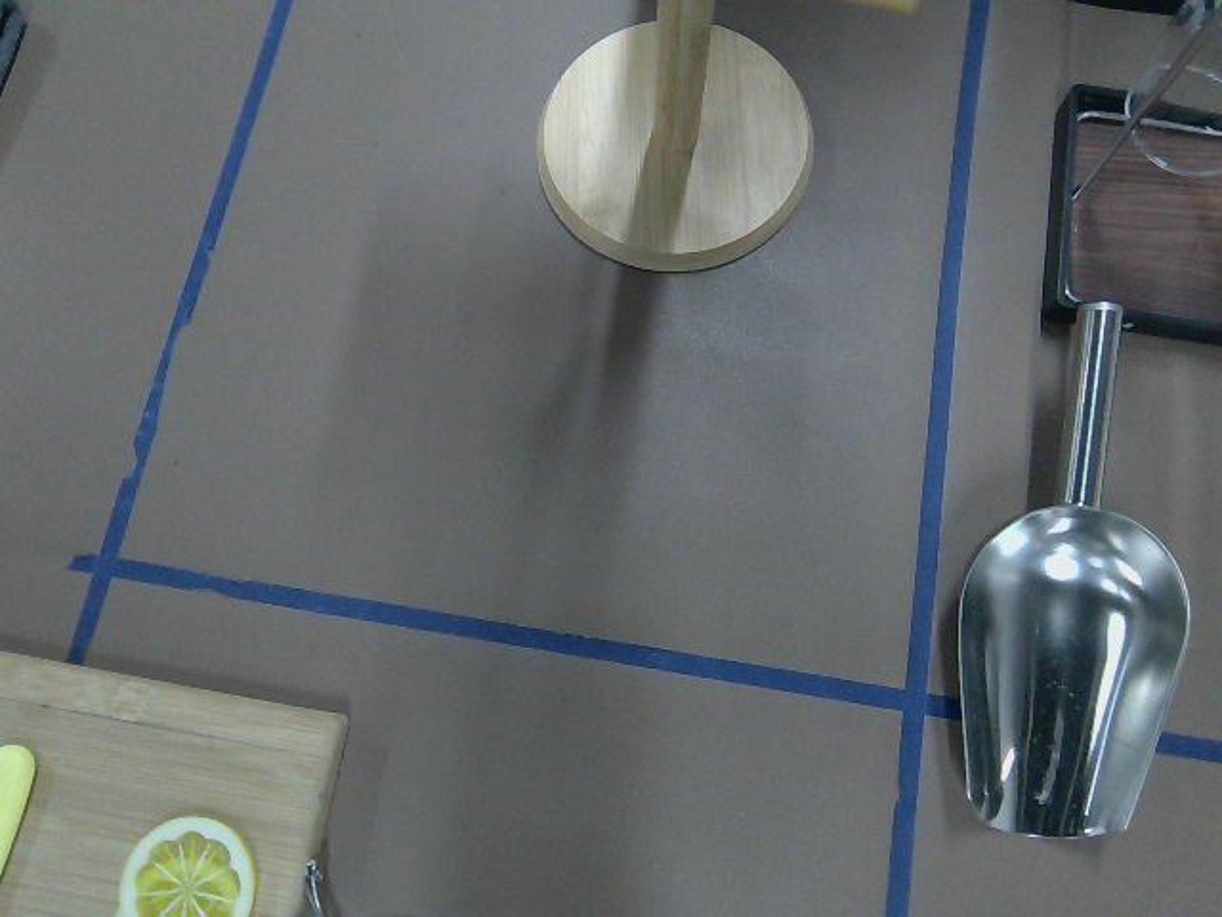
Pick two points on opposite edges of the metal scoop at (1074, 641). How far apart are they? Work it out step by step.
Real size ≈ 20.5 cm
Opposite edges: (1074, 371), (1074, 835)
Apparent size = 835 - 371 = 464 px
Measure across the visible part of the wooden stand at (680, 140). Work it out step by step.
Real size ≈ 15.0 cm
Opposite edges: (581, 240), (768, 53)
Apparent size = sqrt((768 - 581)^2 + (240 - 53)^2) = 264 px
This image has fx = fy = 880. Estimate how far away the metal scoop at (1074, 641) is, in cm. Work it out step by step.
Distance from the camera = focal length * real size / apparent size = 880 * 20.5 / 464 = 38.9 cm
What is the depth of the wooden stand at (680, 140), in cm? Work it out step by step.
Distance from the camera = focal length * real size / apparent size = 880 * 15.0 / 264 = 50.0 cm
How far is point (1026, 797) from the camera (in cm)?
38.3
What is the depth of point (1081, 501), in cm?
39.0
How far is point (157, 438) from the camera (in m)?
0.46
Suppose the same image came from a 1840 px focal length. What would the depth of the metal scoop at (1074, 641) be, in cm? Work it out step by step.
Distance from the camera = focal length * real size / apparent size = 1840 * 20.5 / 464 = 81.3 cm
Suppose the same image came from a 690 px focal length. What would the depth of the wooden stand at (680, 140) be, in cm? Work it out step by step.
Distance from the camera = focal length * real size / apparent size = 690 * 15.0 / 264 = 39.2 cm
